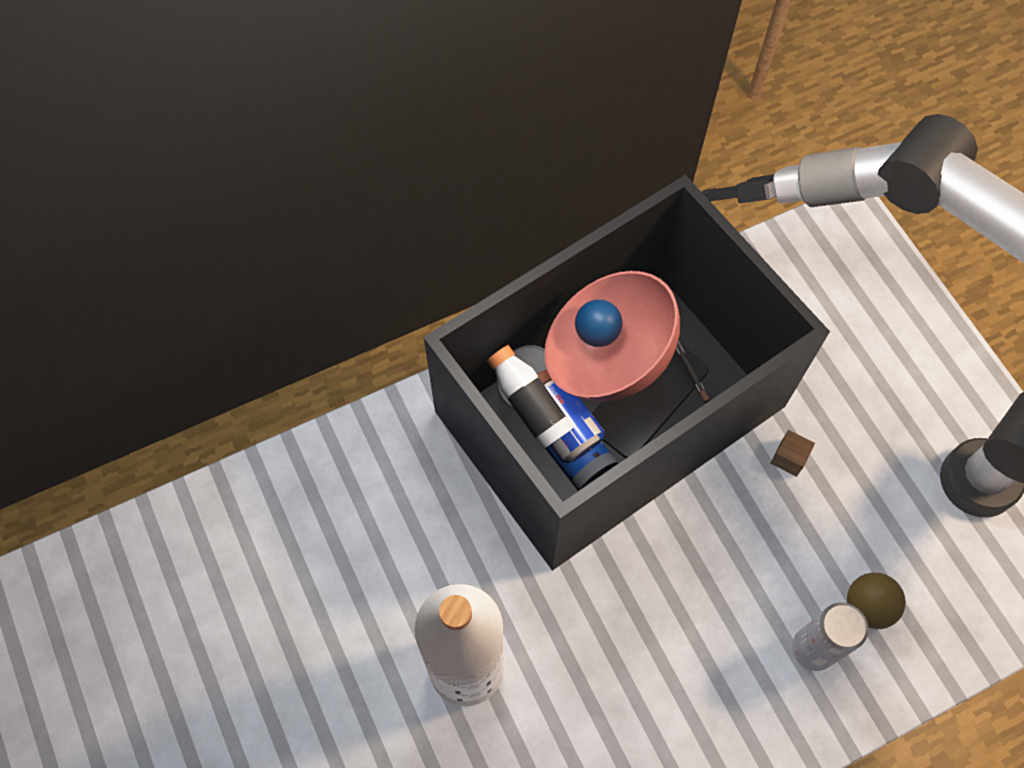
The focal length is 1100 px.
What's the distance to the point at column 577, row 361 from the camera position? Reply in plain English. I'd estimate 1.32 meters.
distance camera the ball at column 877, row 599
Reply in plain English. The camera is 1.28 meters from the ball at column 877, row 599.
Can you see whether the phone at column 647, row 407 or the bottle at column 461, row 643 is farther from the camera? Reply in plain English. I'd go with the phone.
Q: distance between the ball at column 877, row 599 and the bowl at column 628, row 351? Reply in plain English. Roughly 0.41 meters.
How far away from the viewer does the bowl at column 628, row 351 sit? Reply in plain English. Estimated at 1.31 meters.
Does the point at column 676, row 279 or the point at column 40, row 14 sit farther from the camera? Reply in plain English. The point at column 676, row 279, by depth.
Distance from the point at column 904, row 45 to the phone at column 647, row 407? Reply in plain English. Somewhere around 1.53 meters.
